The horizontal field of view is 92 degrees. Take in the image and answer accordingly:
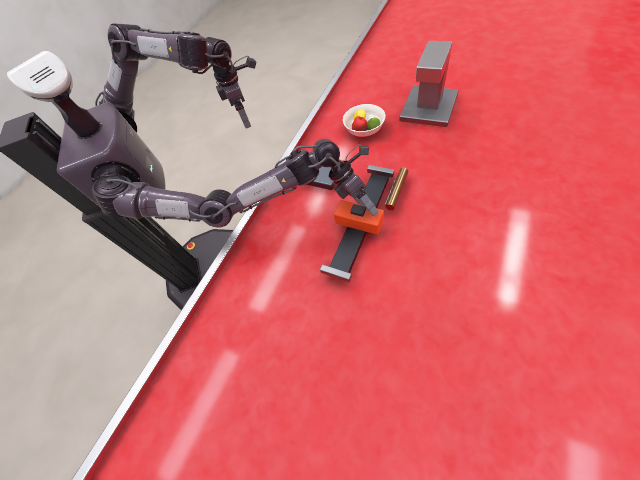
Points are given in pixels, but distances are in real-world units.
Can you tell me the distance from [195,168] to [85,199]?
158.9cm

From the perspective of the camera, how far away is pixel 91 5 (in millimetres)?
3014

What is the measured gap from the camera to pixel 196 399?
2.567 ft

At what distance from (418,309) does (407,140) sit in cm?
64.4

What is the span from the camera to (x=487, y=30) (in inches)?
56.01

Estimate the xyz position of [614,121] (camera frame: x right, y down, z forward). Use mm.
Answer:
(980, -395, 1025)

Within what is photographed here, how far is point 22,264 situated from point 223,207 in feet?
8.03

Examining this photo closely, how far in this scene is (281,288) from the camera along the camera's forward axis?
906 millimetres

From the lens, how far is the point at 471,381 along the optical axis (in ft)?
2.31

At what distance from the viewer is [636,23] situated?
1.27 metres

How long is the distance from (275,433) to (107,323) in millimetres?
1723

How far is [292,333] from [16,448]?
1.91 m

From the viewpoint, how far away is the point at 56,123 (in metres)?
3.01

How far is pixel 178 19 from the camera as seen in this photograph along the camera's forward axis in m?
3.87

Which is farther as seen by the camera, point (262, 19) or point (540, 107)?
point (262, 19)

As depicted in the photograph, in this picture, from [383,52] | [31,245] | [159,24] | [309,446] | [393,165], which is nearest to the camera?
[309,446]

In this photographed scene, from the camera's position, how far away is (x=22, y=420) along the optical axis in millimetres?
1692

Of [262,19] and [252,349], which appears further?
[262,19]

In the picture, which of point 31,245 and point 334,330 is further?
point 31,245

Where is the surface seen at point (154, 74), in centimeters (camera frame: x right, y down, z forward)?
(-190.7, -190.7, 354.9)

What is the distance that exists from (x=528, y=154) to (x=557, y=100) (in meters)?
0.30

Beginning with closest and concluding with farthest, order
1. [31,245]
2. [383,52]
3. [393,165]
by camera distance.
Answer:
[393,165]
[383,52]
[31,245]

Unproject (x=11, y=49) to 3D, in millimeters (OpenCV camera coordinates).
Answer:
(-2597, -1604, 2593)
